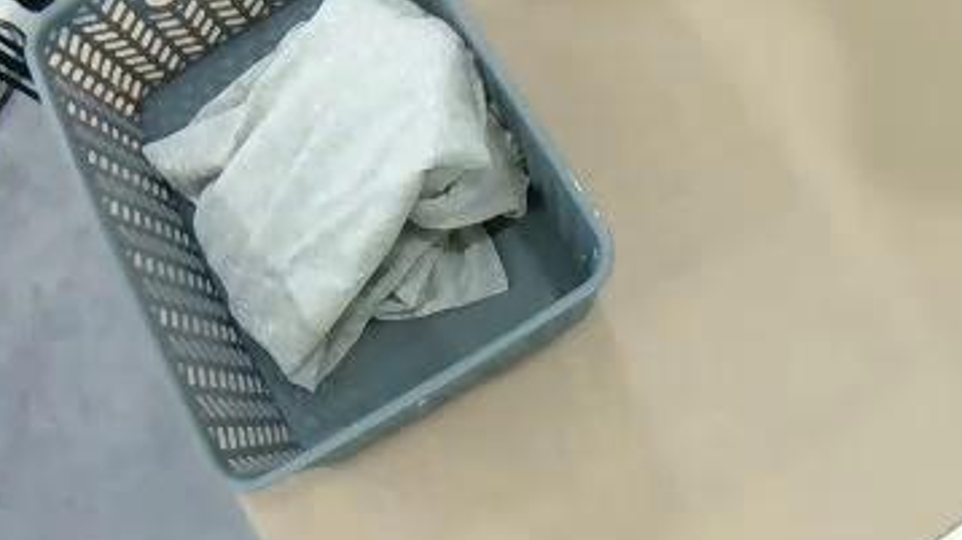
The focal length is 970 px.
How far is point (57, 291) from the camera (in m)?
1.56
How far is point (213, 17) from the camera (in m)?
0.58
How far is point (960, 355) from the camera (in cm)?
54.3
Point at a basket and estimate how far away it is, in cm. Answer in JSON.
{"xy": [133, 55], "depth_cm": 57.0}
